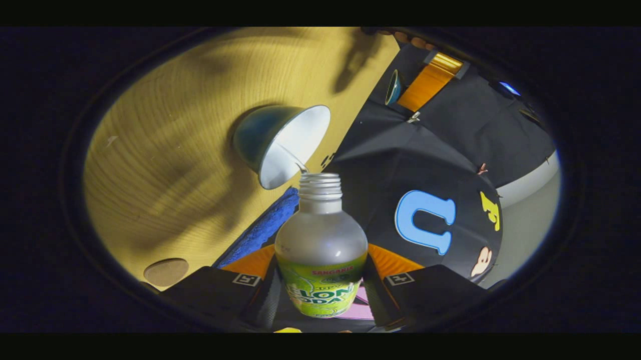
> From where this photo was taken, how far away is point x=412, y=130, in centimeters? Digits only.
56.5
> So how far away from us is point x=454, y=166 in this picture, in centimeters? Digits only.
48.7
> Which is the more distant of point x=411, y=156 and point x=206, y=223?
point x=411, y=156
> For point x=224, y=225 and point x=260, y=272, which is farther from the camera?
point x=224, y=225
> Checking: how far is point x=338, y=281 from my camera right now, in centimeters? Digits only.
9.0
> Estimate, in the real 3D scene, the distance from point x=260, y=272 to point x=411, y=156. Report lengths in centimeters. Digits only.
62.9
